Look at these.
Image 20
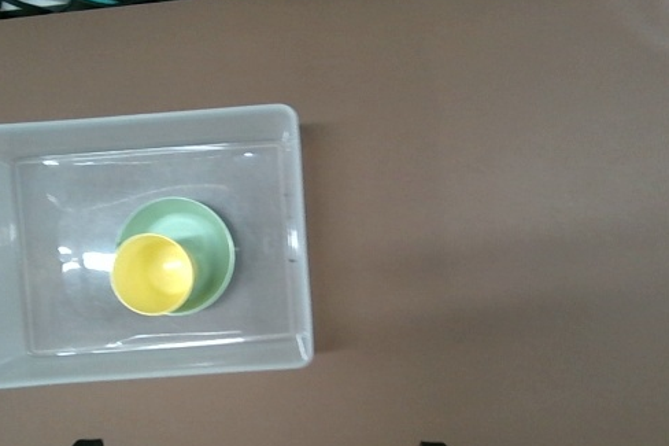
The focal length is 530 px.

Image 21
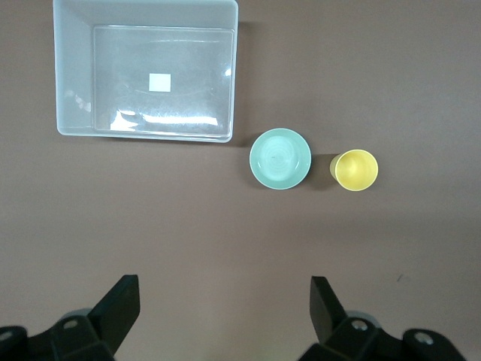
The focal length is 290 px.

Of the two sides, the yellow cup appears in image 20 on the left.
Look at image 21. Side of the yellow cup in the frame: right.
